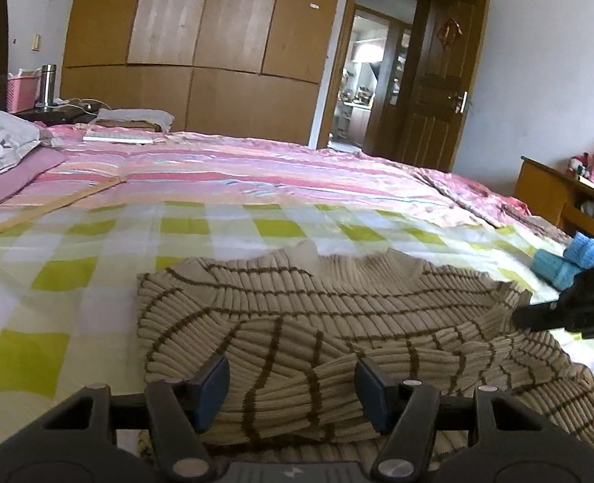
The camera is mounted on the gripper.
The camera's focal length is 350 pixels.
<question>Let me know the depth of pixel (474,142).</question>
<answer>Depth: 2365 millimeters.</answer>
<question>Is the green-check sheet located at (55,286) nearer to the point the photo was taken from than the pink basket located at (24,91)? Return a boolean.</question>
<answer>True</answer>
<question>How far is pixel (86,60) from where the picture was taken?</question>
<answer>Somewhere near 1632 millimeters.</answer>
<question>Which is closer: pixel (356,189), pixel (226,292)?</question>
<answer>Pixel (226,292), it seems.</answer>
<question>Given pixel (8,406) and pixel (437,411), return the one farther from the camera.</question>
<answer>I think pixel (8,406).</answer>
